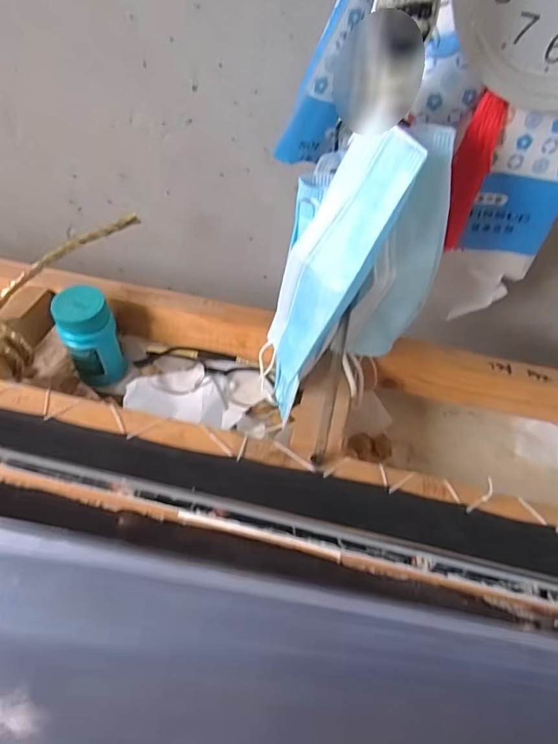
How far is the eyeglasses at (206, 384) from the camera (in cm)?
46.0
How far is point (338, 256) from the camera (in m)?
0.294
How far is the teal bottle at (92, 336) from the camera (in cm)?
43.9
